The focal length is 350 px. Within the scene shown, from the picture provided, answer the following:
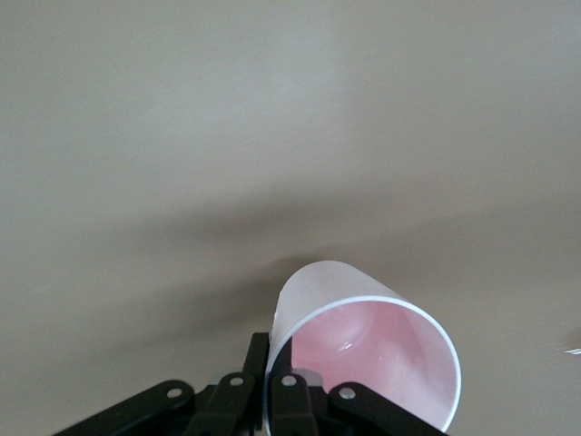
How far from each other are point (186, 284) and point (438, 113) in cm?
23.1

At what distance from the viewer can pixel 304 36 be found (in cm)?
24.2

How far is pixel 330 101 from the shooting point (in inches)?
9.96

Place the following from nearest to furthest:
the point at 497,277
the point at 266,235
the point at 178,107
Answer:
the point at 178,107
the point at 266,235
the point at 497,277

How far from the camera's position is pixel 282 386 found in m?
0.115

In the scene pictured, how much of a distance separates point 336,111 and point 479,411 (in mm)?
302

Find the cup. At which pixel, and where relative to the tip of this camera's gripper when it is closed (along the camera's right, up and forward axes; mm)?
[363,354], offset (50, -12, 33)

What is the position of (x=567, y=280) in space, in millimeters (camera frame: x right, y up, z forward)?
(243, -51, 308)

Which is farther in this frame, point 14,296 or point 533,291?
point 533,291

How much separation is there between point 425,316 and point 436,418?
0.043 m

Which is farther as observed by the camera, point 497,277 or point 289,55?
point 497,277

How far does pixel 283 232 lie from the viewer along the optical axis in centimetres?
26.9

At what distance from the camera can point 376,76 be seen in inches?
9.97

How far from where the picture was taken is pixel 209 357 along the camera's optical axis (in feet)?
0.924

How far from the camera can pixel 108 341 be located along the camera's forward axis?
269 millimetres

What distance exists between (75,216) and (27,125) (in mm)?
66

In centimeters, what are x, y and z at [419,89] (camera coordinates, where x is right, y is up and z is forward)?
(9.4, 9.8, 25.9)

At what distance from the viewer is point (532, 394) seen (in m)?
0.328
